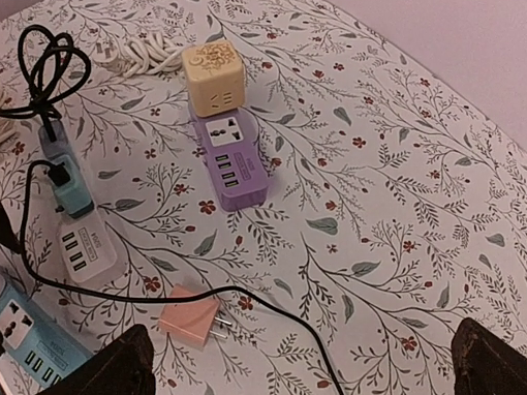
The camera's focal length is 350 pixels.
- Scanning the image like a line of Arabic text, which would you come to first, the white power strip or the lavender adapter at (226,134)?
- the lavender adapter
- Does a tool sliding straight from the lavender adapter to the white power strip move toward the image's left edge?
- yes
